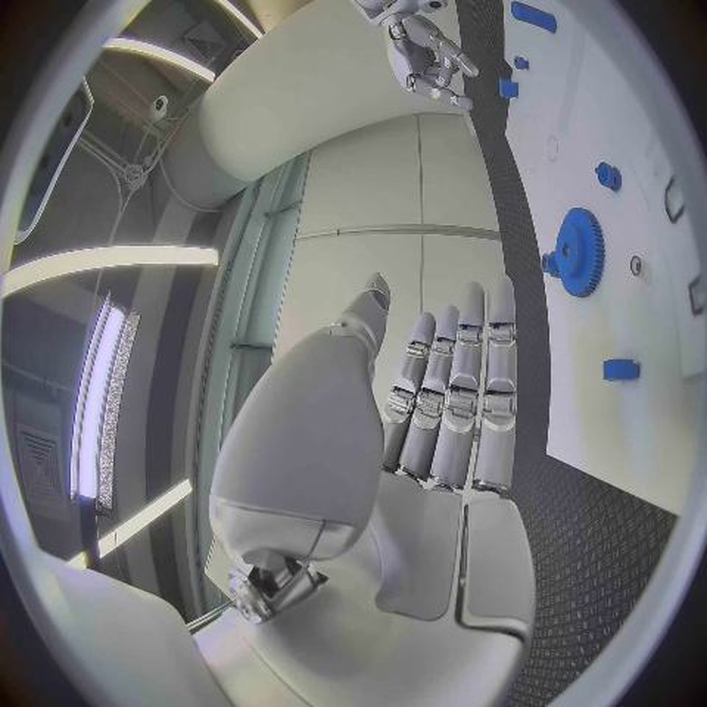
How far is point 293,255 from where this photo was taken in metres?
1.214

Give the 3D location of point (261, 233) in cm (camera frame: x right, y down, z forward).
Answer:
(-100.5, -104.0, 179.7)

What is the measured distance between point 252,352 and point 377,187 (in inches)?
58.12

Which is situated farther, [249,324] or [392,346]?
[249,324]

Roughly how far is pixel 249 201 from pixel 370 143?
1.261 meters

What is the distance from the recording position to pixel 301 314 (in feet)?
3.761

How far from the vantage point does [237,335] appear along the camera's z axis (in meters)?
1.732

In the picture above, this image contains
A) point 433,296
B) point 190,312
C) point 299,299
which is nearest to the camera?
point 433,296

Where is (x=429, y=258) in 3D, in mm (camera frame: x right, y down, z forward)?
(370, -407, 940)

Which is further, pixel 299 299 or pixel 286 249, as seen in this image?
pixel 286 249

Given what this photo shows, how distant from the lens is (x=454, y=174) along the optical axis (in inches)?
35.93

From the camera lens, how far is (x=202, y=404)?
1449mm

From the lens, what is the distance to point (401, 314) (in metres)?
0.960

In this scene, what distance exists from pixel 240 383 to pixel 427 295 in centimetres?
168.1

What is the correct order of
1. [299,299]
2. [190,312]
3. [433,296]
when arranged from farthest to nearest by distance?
[190,312], [299,299], [433,296]

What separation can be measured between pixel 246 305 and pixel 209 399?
794 millimetres

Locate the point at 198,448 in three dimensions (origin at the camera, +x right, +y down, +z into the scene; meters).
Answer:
(-1.453, 0.667, 1.409)

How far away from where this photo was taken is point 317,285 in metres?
1.132

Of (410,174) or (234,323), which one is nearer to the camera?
(410,174)

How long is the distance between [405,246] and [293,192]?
1463 mm

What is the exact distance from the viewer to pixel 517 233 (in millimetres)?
244

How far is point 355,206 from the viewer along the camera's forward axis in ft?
3.629

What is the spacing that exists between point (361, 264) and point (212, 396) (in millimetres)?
1595
